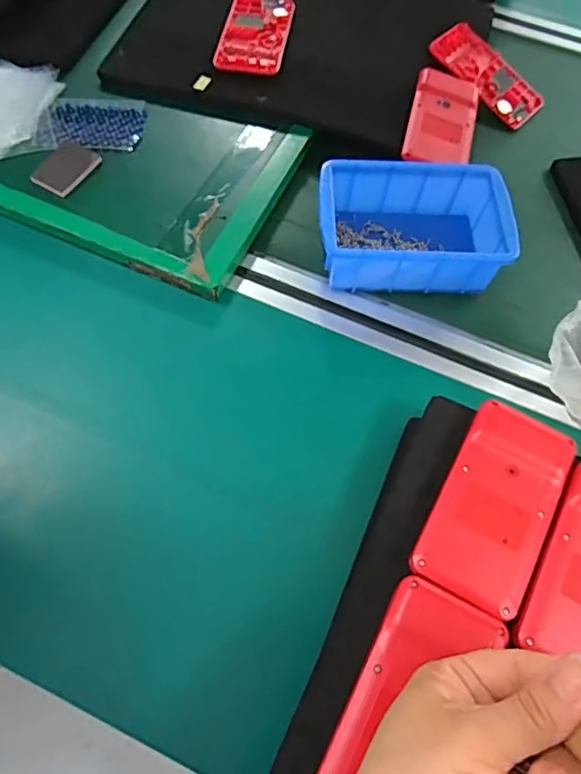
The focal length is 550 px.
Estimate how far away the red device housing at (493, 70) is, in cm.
54.8
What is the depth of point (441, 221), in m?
0.41
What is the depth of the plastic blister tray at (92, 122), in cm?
49.0
